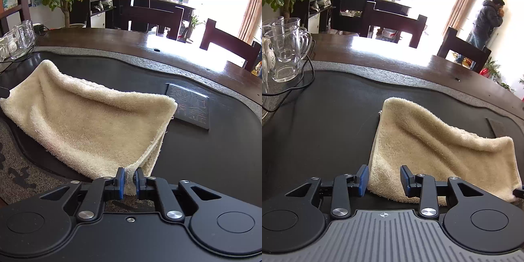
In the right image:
**Question:** How far off is the dark mat at (321,129) from whoever took this picture?
**Answer:** 20.3 cm.

**Question:** How much extra depth does point (460,127) have over point (412,202)?
**Answer:** 12.4 cm.

**Question:** In this photo, does point (440,130) lie less than 15 cm from the point the shot was taken from? Yes or no?
**Answer:** No.

**Question:** Point (481,101) — depth?
**Answer:** 41.2 cm.

**Question:** Estimate the true distance between the dark mat at (321,129) and point (412,202).
**Answer:** 16.4 cm.

